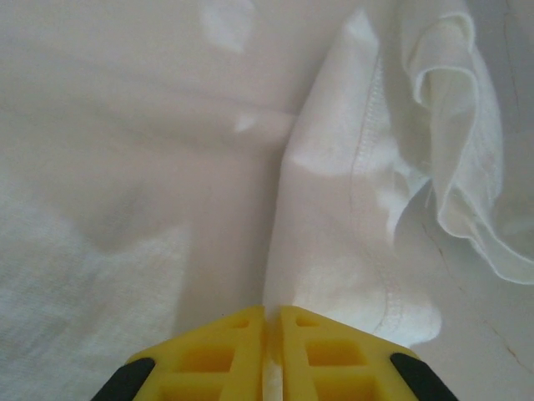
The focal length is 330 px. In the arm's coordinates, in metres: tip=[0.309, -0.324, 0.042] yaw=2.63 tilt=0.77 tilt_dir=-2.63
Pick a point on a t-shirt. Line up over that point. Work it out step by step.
T-shirt: pixel (334, 192)
Spot straight below the gripper: (244, 312)
Error right in the image ≈ 0.034 m
Error up in the image ≈ 0.043 m
Image right, in the arm's axes = (cos(yaw), sin(yaw)) = (cos(2.63), sin(2.63)) = (-0.872, 0.490)
Image up, in the arm's axes = (-sin(yaw), cos(yaw)) = (-0.490, -0.872)
Move = error right × image right + error up × image up = 0.034 × (-0.872, 0.490) + 0.043 × (-0.490, -0.872) = (-0.051, -0.021) m
Target = tip + move = (0.309, -0.324) + (-0.051, -0.021) = (0.258, -0.345) m
Length of the move = √((-0.051)² + (-0.021)²) = 0.055 m
Lined up already (within 0.02 m)? 0.055 ≥ 0.02, so no
